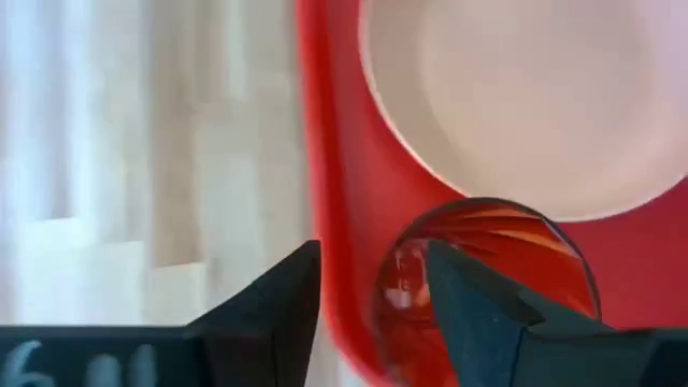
### How far away from the viewer does the tray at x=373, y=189 sit?
About 251 mm.

